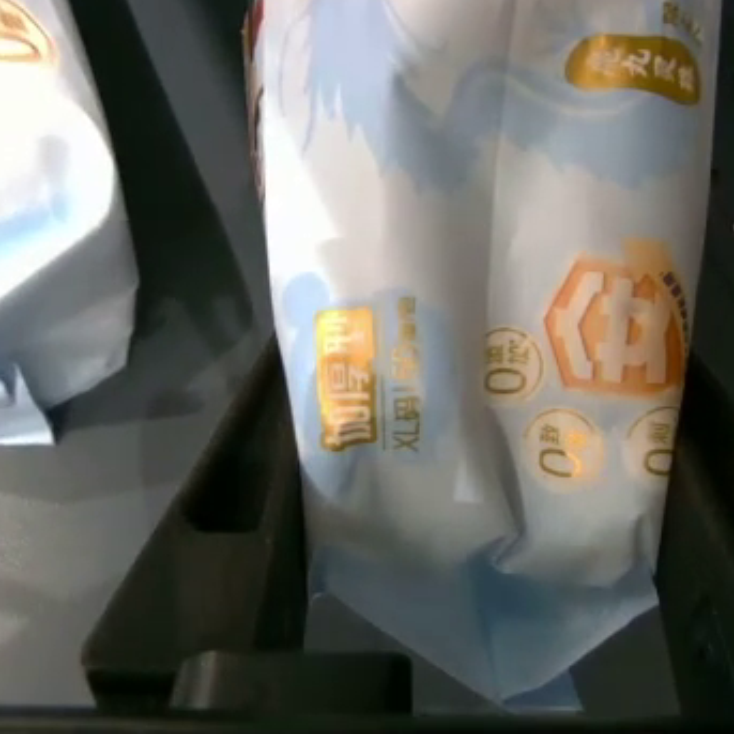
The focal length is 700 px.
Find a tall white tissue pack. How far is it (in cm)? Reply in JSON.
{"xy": [484, 93], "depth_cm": 8.4}
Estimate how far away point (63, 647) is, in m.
0.156
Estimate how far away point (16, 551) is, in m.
0.158
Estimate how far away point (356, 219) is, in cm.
8.6
